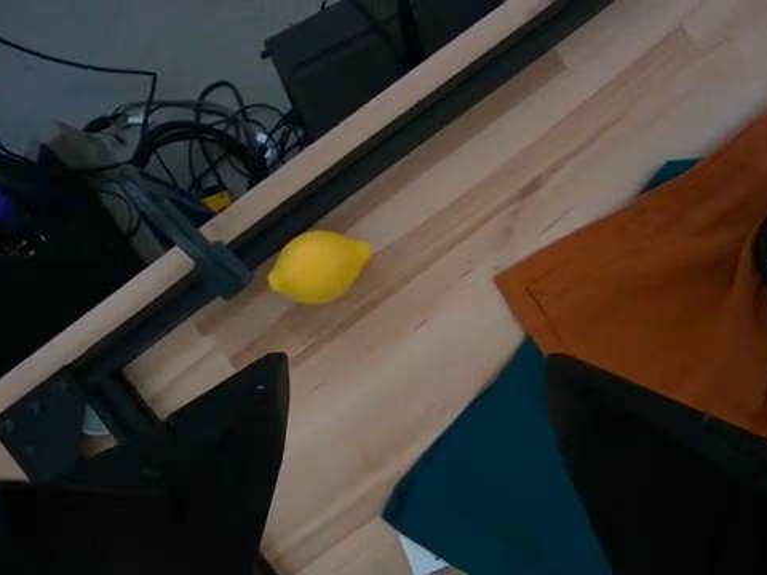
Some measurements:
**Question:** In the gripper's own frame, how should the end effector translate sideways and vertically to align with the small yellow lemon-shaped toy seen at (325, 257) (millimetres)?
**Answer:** left by 38 millimetres, down by 28 millimetres

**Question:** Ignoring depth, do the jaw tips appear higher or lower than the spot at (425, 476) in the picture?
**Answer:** higher

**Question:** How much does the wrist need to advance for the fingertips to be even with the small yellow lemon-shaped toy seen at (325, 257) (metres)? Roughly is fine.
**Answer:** 0.19 metres

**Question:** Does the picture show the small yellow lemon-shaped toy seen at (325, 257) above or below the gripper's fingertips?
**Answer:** above

